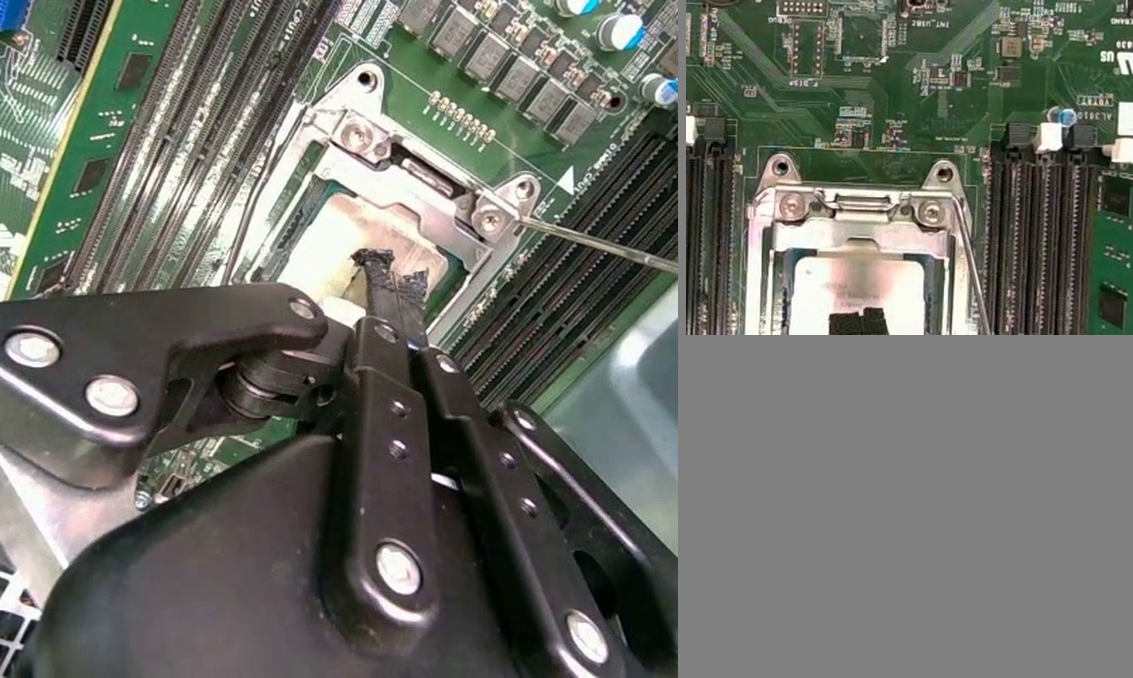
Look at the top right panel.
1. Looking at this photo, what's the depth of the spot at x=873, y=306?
17.9 centimeters
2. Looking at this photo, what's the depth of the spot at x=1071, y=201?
19.1 centimeters
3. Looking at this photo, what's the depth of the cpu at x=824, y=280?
17.7 centimeters
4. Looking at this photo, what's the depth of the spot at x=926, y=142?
18.7 centimeters
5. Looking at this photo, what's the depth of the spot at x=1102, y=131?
19.6 centimeters
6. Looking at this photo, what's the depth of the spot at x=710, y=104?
17.4 centimeters
